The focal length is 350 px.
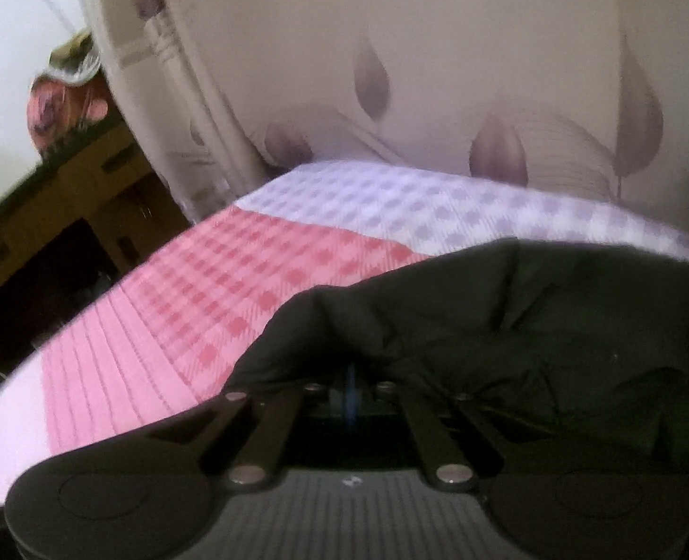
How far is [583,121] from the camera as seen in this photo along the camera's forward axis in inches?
7.09

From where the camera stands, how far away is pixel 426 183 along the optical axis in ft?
0.986

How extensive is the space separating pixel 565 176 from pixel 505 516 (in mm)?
255

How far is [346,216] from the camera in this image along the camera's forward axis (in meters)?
0.298

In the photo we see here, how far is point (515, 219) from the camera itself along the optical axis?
22.2cm

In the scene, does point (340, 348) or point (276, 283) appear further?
point (276, 283)

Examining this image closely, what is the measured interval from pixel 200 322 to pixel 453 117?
26.8 cm

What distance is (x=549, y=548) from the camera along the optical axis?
32 millimetres

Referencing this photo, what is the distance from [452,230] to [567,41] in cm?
16.0

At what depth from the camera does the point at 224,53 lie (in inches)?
13.50

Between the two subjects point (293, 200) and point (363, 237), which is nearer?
point (363, 237)

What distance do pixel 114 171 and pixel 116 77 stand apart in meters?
0.221

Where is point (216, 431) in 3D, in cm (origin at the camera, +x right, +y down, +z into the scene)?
(-2.8, 3.3, 6.8)

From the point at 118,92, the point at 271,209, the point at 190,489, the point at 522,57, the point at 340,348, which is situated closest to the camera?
the point at 190,489

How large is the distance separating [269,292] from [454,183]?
0.587 feet

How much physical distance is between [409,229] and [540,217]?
0.317 ft

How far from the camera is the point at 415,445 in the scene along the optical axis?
6.5cm

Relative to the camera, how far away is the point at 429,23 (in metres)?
0.222

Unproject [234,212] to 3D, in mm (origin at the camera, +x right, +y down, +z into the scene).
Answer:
(-128, -79, 390)

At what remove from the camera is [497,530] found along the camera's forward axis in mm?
39

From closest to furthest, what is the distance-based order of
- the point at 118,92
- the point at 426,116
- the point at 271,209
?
the point at 426,116 < the point at 271,209 < the point at 118,92

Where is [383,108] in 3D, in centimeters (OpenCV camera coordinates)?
(4.0, -17.7, 32.9)

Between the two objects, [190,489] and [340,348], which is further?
[340,348]
